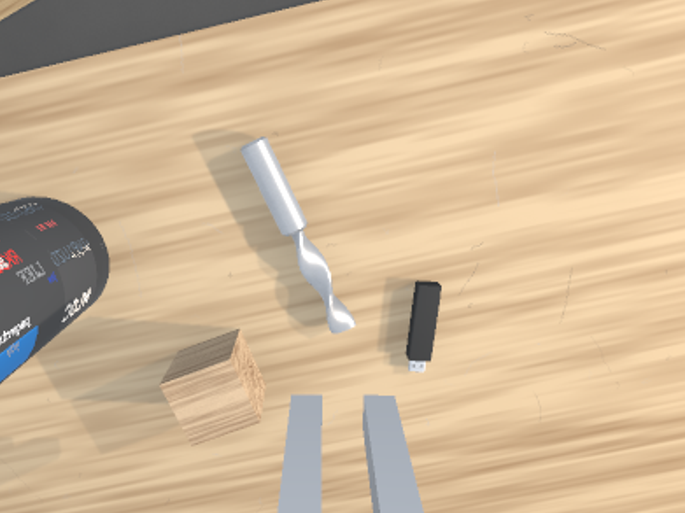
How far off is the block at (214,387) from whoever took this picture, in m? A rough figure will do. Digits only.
0.22
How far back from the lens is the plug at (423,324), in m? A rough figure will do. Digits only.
0.24
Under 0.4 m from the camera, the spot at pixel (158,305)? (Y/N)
Y
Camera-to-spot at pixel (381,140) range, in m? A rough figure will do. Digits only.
0.23
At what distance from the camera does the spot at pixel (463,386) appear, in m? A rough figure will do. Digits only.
0.26
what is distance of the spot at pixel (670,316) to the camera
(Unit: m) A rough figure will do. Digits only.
0.26
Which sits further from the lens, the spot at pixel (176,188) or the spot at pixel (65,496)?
spot at pixel (65,496)
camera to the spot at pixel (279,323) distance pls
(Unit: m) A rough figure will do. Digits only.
0.25
